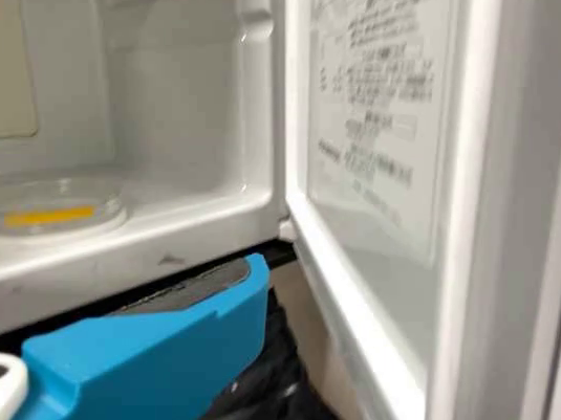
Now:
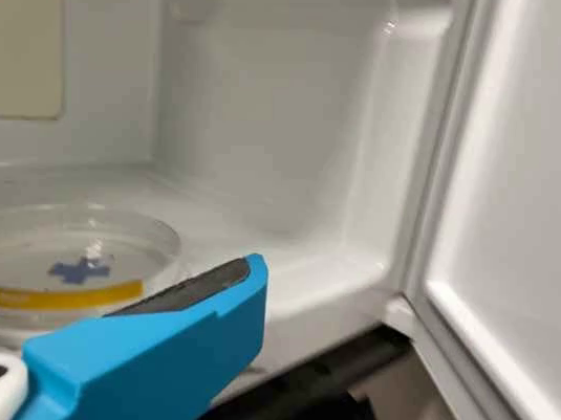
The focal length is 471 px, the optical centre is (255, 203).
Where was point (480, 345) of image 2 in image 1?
[299, 220]
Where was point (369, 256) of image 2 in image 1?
[260, 190]
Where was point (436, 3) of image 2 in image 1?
[263, 18]
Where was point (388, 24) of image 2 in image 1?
[242, 35]
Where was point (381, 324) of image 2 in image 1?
[275, 238]
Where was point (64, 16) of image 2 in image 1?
[29, 58]
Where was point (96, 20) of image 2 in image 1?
[54, 58]
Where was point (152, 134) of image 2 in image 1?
[111, 138]
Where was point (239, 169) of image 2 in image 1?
[173, 151]
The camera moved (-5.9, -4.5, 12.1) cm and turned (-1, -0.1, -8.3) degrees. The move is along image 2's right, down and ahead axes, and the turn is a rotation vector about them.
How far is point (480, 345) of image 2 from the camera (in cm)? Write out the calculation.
Match in image 1: (299, 220)
Lens distortion: small
Without the rotation = (299, 220) rotated by (1, 0.1, 8.3) degrees = (297, 218)
Shift in x = 297 - 480 = -183 px
Pixels from centre = 297 - 255 = 42 px
Depth = (focal length * move right - pixels from centre * move ahead) / shift = (471 * (-5.9) - 42 * 12.1) / (-183) = (-2778.9 - 508.2) / (-183) = -3287.1 / (-183) = 18.0 cm
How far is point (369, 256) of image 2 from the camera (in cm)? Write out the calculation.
Match in image 1: (260, 190)
Lens distortion: small
Without the rotation = (260, 190) rotated by (1, 0.1, 8.3) degrees = (263, 183)
Shift in x = 263 - 369 = -106 px
Pixels from centre = 263 - 255 = 8 px
Depth = (focal length * move right - pixels from centre * move ahead) / shift = (471 * (-5.9) - 8 * 12.1) / (-106) = (-2778.9 - 96.8) / (-106) = -2875.7 / (-106) = 27.1 cm
